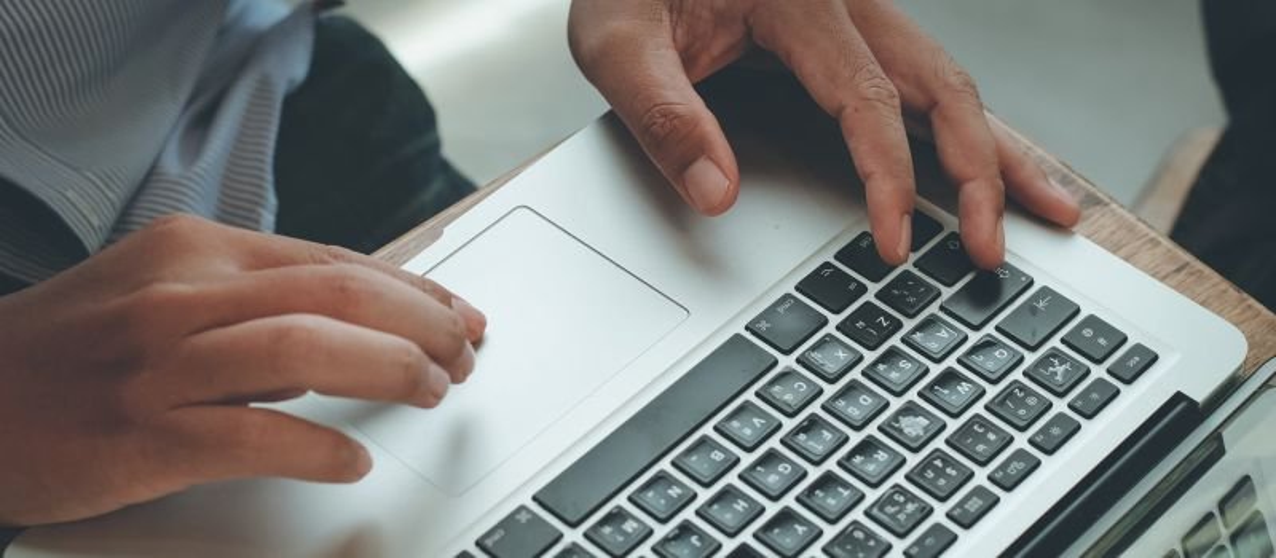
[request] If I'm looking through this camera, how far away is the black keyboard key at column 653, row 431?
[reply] 74.3 centimeters
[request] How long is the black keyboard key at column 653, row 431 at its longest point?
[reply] 8.9 centimeters
